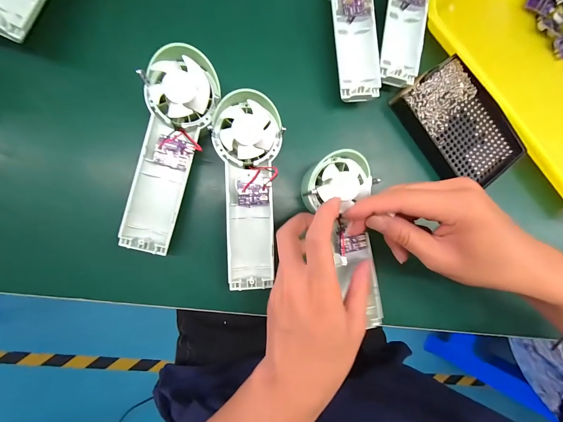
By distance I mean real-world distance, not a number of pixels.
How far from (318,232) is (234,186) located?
9.3 centimetres

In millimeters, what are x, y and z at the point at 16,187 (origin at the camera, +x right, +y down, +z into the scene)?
(-319, -28, 311)

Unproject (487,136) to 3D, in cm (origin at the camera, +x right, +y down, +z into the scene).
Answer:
(23.3, -8.5, 29.2)

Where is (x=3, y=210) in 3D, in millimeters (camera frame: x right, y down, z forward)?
(-325, -1, 302)

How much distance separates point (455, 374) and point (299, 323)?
1340mm

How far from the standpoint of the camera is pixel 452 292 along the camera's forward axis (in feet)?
0.973

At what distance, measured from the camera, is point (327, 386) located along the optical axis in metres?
0.201

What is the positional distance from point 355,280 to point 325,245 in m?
0.064

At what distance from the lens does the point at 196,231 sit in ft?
0.924

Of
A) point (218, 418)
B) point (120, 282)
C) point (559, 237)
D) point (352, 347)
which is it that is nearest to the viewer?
point (352, 347)

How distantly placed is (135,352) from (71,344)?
25.7 cm

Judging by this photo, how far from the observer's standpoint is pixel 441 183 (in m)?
0.193

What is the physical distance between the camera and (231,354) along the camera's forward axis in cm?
33.3

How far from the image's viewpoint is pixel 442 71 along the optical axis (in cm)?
27.9

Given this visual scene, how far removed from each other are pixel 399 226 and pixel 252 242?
5.29 inches

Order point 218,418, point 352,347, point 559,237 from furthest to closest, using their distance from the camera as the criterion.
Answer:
1. point 559,237
2. point 218,418
3. point 352,347

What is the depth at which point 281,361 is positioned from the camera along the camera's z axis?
20.2 cm

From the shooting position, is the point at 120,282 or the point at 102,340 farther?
the point at 102,340

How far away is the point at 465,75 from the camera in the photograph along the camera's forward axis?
0.283m

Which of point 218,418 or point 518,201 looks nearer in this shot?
point 218,418

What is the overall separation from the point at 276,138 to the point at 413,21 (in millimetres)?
193

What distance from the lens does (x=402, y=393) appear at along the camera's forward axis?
0.898ft

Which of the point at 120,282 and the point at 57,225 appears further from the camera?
the point at 120,282
